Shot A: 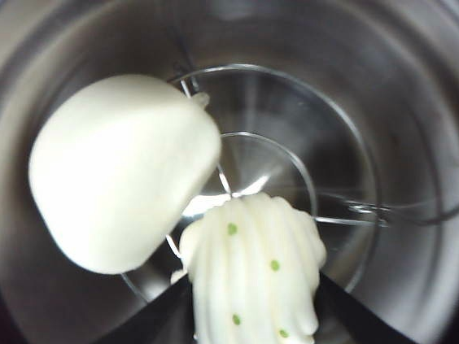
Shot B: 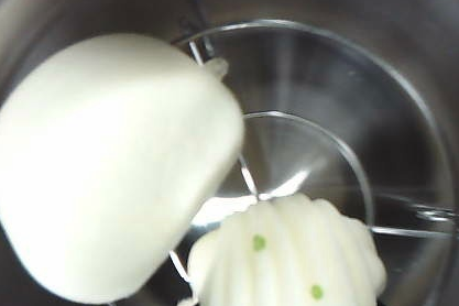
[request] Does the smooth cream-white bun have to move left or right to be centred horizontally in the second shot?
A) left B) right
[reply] B
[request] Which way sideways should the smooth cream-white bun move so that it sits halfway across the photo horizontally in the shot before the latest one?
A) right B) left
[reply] A
